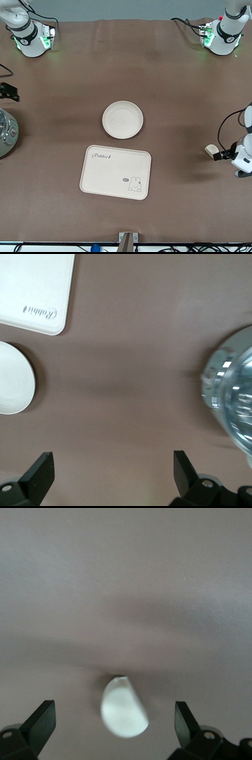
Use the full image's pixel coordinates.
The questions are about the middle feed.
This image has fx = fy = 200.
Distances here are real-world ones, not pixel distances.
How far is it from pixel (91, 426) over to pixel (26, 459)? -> 25.2 centimetres
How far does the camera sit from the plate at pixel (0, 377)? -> 55.7 centimetres
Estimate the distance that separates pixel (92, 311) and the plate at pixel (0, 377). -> 32.0 centimetres
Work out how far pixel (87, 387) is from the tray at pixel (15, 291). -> 28.4 centimetres
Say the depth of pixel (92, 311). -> 46.8 centimetres
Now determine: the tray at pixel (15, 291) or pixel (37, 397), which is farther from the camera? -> Pixel (37, 397)
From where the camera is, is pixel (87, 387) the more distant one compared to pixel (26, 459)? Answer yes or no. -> No
